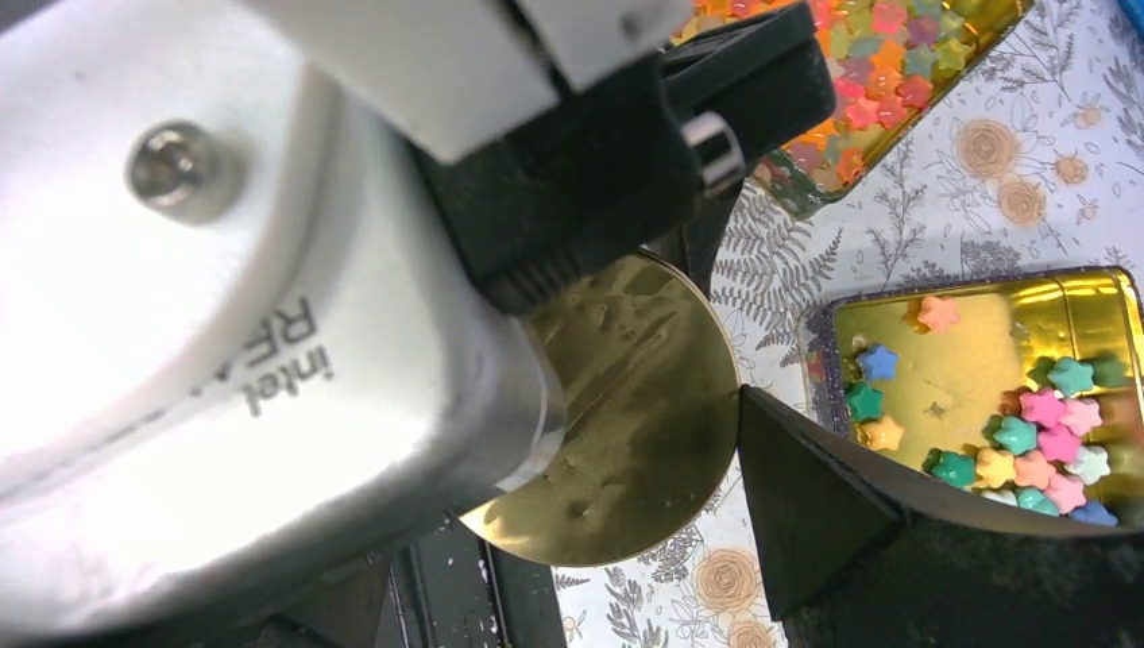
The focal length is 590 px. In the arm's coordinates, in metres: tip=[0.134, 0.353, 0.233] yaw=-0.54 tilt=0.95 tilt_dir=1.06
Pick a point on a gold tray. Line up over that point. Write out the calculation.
Gold tray: at (1062, 313)
Spot straight below the gripper: (574, 402)
Error right in the image ~ 0.296 m
Error up in the image ~ 0.045 m
Image right, in the arm's axes = (cos(yaw), sin(yaw)) = (cos(-0.54), sin(-0.54)) = (0.858, -0.514)
Image up, in the arm's axes = (-sin(yaw), cos(yaw)) = (0.514, 0.858)
Move = error right * image right + error up * image up = 0.296 * (0.858, -0.514) + 0.045 * (0.514, 0.858) = (0.277, -0.114) m
Target = tip + move = (0.134, 0.353) + (0.277, -0.114) = (0.411, 0.239) m
Distance to move = sqrt(0.277**2 + (-0.114)**2) = 0.300 m
Lined up before the move (within 0.02 m)? 0.300 >= 0.02, so no
